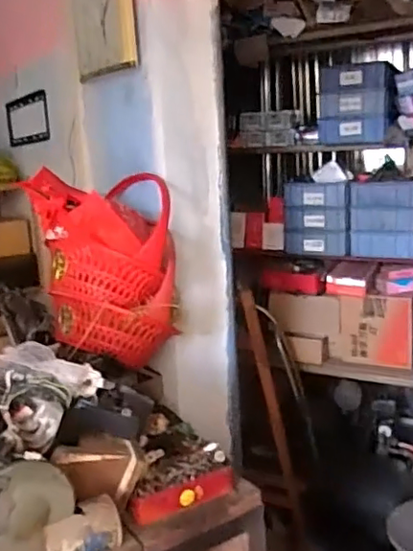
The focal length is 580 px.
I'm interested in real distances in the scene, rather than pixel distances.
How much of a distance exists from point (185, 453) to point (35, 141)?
5.187 ft

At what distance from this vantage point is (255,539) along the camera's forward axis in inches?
56.48

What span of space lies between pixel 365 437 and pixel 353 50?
1613mm

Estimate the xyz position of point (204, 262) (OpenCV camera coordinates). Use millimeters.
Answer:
(-6, -40, 1705)

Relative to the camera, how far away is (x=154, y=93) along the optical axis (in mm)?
1594

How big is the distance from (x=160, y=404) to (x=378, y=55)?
176.8 centimetres

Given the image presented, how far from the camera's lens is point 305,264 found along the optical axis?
2.375m

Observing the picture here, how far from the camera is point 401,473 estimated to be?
2349 mm

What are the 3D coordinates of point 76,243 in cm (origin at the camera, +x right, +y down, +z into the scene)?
(-32.7, -7.9, 145.1)

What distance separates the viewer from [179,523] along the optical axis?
4.208 ft

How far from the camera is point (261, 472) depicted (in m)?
2.314

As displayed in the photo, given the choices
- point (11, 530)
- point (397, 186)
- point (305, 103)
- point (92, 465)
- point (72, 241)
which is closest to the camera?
point (11, 530)

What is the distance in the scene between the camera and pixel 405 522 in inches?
87.86

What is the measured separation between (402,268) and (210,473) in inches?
49.33

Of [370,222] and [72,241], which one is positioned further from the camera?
[370,222]

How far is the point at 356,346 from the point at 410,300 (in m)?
0.271

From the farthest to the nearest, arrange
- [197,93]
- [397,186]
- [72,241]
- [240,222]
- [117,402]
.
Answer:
[240,222], [397,186], [197,93], [72,241], [117,402]

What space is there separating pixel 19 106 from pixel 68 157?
67.5 cm

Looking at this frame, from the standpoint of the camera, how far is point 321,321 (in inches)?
92.58

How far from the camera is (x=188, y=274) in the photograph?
1681mm

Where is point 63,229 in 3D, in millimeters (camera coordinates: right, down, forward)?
(-361, -116, 1462)

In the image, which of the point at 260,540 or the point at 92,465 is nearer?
the point at 92,465

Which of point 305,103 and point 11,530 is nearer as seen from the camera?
point 11,530
